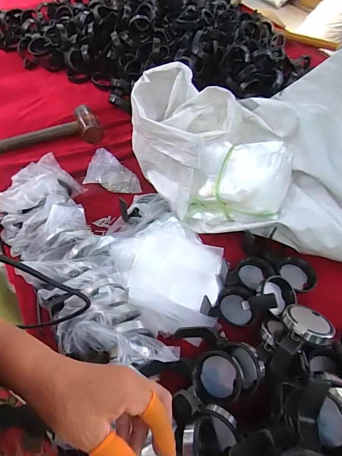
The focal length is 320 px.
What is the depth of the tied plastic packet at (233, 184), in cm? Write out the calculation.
Endpoints: (191, 200), (283, 199)
Physical span ≈ 18.3 cm
Apparent span = √((283 - 191)² + (200 - 199)²) = 92 px
Depth = focal length × physical span / apparent span = 320 × 18.3 / 92 = 63.7 cm
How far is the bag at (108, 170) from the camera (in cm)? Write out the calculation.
Endpoints: (85, 175), (142, 191)
Physical span ≈ 13.6 cm
Apparent span = √((142 - 85)² + (191 - 175)²) = 59 px
Depth = focal length × physical span / apparent span = 320 × 13.6 / 59 = 73.8 cm
